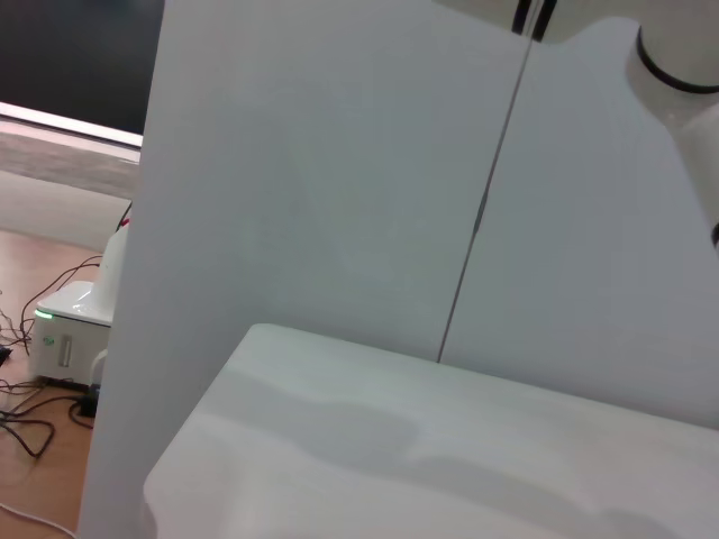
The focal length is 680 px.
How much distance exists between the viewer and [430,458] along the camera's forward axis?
53.0cm

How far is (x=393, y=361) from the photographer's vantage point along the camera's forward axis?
73.7 centimetres

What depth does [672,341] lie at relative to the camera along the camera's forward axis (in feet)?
2.523

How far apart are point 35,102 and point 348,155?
12.991 feet

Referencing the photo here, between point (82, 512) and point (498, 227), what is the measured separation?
0.595 m

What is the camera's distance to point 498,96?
704mm

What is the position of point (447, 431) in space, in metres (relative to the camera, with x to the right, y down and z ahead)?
(0.070, 0.138, 0.589)

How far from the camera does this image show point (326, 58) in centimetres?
69.7

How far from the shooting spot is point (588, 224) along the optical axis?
737 millimetres

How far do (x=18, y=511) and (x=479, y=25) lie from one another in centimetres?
119.3

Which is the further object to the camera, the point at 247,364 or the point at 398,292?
the point at 398,292

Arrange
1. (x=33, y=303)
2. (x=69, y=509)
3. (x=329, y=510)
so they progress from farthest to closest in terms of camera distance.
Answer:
(x=33, y=303), (x=69, y=509), (x=329, y=510)

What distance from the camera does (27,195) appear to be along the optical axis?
3.103 metres

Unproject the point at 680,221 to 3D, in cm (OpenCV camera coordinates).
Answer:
(33.7, -5.4, 73.9)

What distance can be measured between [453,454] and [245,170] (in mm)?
368

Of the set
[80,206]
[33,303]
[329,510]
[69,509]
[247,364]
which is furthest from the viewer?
[80,206]

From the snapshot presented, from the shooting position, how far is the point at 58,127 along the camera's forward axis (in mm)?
4118

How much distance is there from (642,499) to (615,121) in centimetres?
37.5

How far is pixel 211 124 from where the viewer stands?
71.5 cm

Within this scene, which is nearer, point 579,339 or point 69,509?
point 579,339

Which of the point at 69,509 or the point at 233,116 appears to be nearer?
the point at 233,116

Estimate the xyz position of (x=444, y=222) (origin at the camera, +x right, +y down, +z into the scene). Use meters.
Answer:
(0.084, -0.053, 0.734)

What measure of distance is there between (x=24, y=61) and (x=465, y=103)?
4.039 metres
